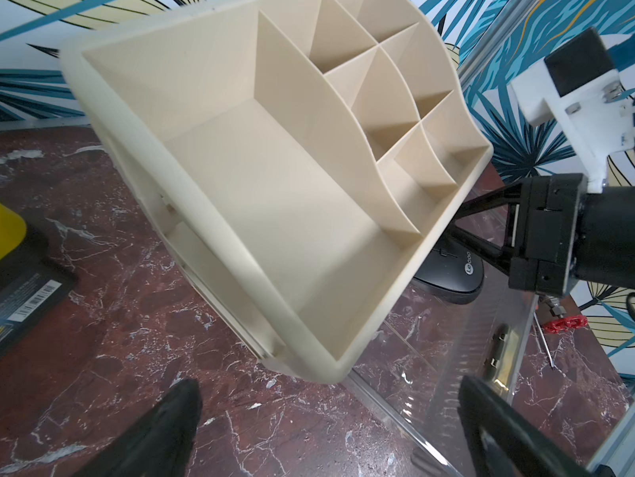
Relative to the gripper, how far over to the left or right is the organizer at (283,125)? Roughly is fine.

Close to 0.03 metres to the left.

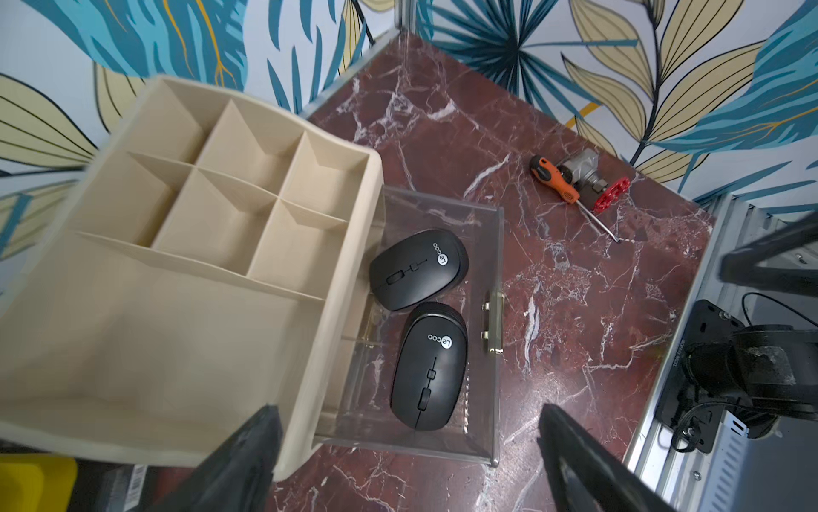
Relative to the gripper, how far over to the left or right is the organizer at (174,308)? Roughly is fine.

Close to 0.16 metres to the left.

